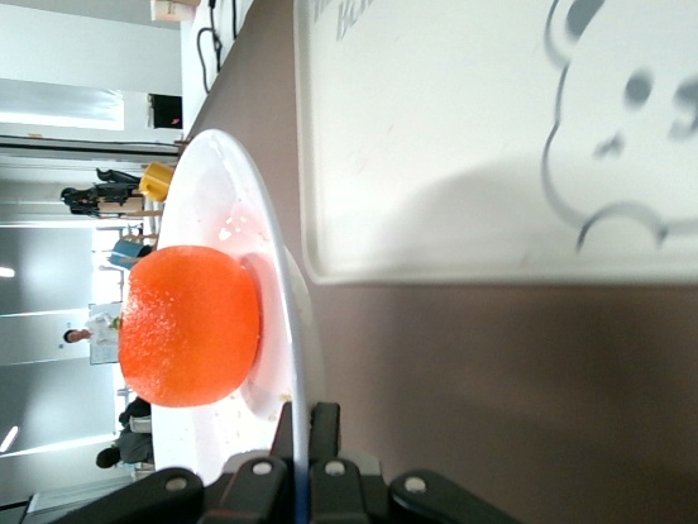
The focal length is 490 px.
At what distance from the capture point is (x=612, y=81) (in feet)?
0.54

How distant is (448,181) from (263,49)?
0.42 m

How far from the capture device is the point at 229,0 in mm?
752

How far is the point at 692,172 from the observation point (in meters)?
0.14

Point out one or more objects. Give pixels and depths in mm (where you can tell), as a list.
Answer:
- orange (190, 325): 193 mm
- plate (269, 255)

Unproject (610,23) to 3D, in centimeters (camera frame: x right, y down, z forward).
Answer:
(9.0, -8.2, 16.6)

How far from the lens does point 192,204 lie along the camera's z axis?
0.24m

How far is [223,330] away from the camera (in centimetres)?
20.1

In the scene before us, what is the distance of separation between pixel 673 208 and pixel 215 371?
17.3cm

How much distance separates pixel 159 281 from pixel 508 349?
0.497ft

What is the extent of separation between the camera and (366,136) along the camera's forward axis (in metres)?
0.33

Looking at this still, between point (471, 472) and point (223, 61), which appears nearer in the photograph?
point (471, 472)

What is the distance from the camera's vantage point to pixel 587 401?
0.596ft

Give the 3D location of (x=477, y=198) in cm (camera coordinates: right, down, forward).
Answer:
(5.9, -3.0, 22.6)

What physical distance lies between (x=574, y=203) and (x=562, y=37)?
64 mm

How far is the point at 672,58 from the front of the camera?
147 millimetres

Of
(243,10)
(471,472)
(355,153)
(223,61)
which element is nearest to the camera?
(471,472)

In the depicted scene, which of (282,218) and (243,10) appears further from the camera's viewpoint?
(243,10)
